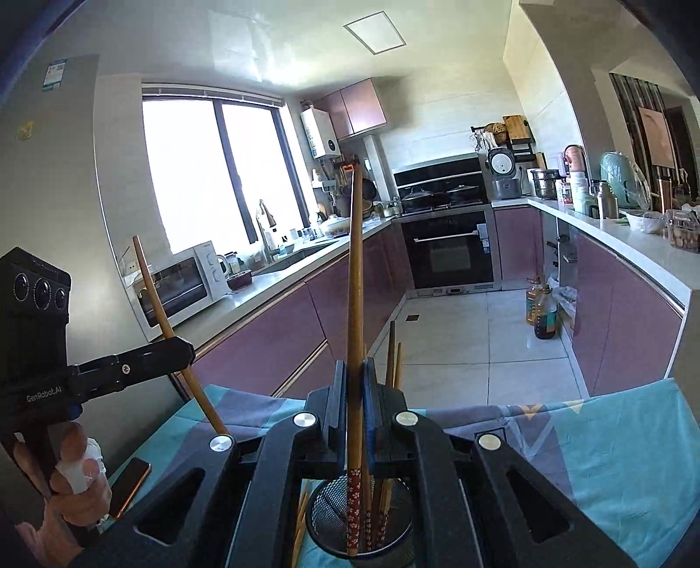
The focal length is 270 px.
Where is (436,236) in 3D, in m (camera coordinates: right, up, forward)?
(0.747, 0.602, 2.247)

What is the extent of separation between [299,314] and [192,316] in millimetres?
451

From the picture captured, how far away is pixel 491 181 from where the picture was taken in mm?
2053

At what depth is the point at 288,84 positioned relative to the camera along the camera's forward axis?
1.793m

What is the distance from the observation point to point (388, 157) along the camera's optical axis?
2562mm

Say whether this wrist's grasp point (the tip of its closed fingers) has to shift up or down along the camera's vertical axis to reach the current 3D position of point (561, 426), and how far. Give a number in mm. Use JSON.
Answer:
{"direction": "down", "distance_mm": 111}

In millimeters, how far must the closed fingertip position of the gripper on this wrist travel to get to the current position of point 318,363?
1114

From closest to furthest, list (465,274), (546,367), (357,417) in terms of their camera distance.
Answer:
(357,417) < (546,367) < (465,274)

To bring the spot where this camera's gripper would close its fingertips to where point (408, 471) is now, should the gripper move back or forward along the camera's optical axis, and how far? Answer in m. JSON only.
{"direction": "back", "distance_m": 0.063}

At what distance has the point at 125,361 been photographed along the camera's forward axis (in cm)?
9.1

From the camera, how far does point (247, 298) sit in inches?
35.95

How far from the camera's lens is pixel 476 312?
1997 millimetres

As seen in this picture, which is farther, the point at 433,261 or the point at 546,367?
the point at 433,261

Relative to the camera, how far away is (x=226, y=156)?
1597mm

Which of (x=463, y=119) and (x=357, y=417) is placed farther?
(x=463, y=119)

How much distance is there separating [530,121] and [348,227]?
2.092 meters

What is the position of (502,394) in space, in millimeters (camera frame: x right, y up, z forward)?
(768, -459, 1161)

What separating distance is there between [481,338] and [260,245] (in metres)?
1.575

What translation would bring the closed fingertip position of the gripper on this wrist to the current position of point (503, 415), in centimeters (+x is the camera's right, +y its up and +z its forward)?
(18.9, -10.4, 15.0)

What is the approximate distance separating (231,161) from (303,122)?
990mm

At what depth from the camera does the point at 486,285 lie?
222.9cm

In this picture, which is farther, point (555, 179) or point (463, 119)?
point (463, 119)

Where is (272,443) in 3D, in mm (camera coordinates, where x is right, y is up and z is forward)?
(-22, -38, 64)

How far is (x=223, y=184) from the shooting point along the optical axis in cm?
161.3

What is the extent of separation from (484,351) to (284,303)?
122.7 cm

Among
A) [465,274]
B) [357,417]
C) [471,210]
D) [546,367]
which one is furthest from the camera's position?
[465,274]

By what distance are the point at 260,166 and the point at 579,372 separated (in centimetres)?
264.4
